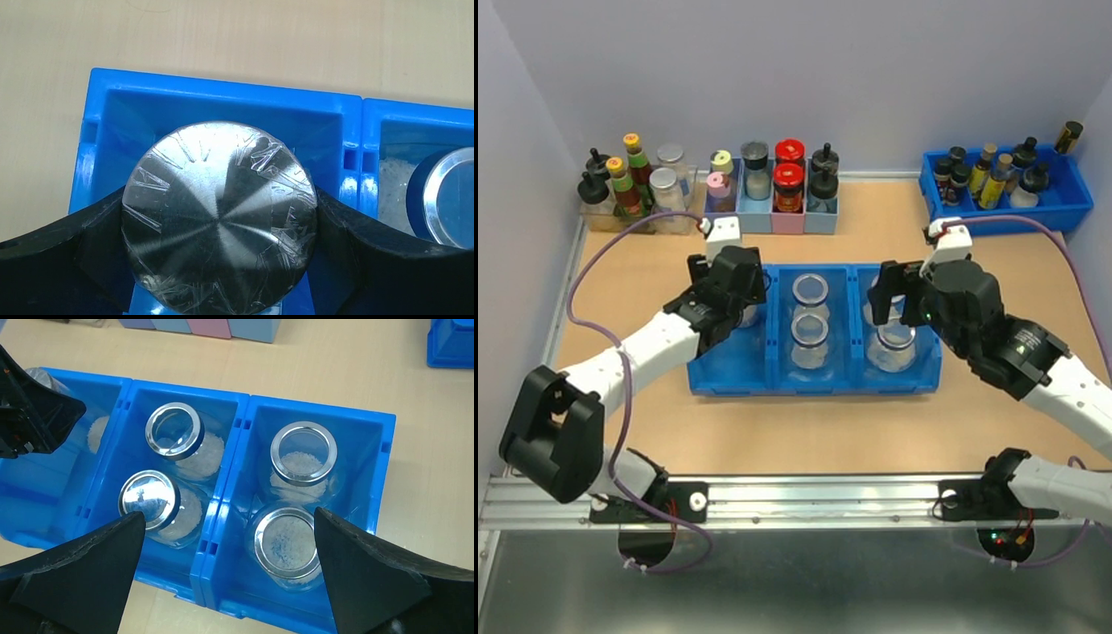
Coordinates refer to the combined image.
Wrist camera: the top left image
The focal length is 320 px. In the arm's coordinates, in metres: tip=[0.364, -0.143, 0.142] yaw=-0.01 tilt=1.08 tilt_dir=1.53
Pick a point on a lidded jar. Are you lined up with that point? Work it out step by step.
Lidded jar: at (219, 223)
Going straight down, the gripper lands at: (222, 185)
Error right in the picture ≈ -0.002 m
Error up in the picture ≈ -0.017 m
Picture right, in the arm's axes = (cos(yaw), sin(yaw)) = (cos(-0.01), sin(-0.01)) = (1.000, -0.010)
Picture up, in the arm's axes = (-sin(yaw), cos(yaw)) = (0.010, 1.000)
Move = error right · picture right + error up · picture up = -0.002 · (1.000, -0.010) + (-0.017) · (0.010, 1.000) = (-0.002, -0.017) m
New position = tip + move = (0.364, -0.143) + (-0.002, -0.017) = (0.362, -0.160) m
Distance to move = √((-0.002)² + (-0.017)²) = 0.017 m
Lined up (within 0.02 m)? 0.017 < 0.02, so yes
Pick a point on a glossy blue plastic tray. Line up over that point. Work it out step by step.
Glossy blue plastic tray: at (217, 92)
Going straight down, the gripper lands at: (222, 185)
Error right in the picture ≈ -0.004 m
Error up in the picture ≈ 0.052 m
Picture right, in the arm's axes = (cos(yaw), sin(yaw)) = (cos(-0.01), sin(-0.01)) = (1.000, -0.010)
Picture up, in the arm's axes = (-sin(yaw), cos(yaw)) = (0.010, 1.000)
Move = error right · picture right + error up · picture up = -0.004 · (1.000, -0.010) + 0.052 · (0.010, 1.000) = (-0.003, 0.052) m
New position = tip + move = (0.364, -0.143) + (-0.003, 0.052) = (0.361, -0.091) m
Distance to move = √((-0.003)² + 0.052²) = 0.052 m
Lined up before moving (within 0.02 m)? 0.052 ≥ 0.02, so no
